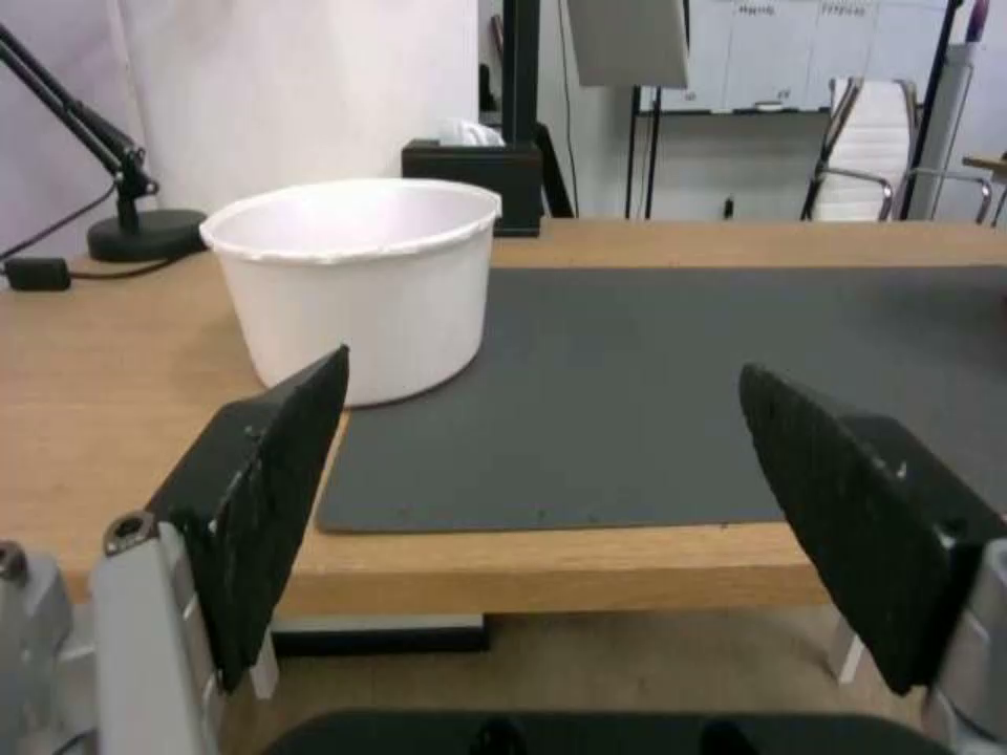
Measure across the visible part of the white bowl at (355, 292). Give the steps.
True size ≈ 17.9 cm
Endpoints: (230, 292), (485, 292)
Size in pixels = 485 − 230 = 255 px
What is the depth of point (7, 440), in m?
0.329
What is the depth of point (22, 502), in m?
0.282
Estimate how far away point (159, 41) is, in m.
0.774
